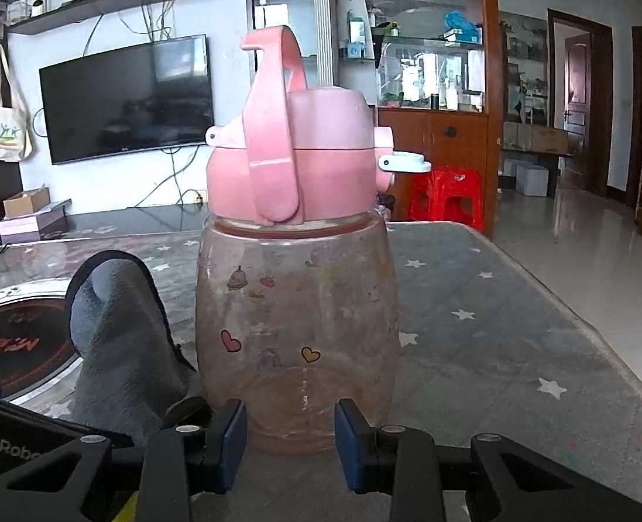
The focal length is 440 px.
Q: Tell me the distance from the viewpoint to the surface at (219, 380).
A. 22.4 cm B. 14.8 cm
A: A
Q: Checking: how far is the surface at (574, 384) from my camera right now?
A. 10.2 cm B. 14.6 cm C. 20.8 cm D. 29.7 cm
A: D
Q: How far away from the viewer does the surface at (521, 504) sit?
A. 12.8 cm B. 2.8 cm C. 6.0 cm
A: C
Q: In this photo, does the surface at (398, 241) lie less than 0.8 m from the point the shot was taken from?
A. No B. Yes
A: B
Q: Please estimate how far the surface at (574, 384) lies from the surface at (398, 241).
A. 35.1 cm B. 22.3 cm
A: A
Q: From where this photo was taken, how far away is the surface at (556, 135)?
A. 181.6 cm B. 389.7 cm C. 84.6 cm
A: B
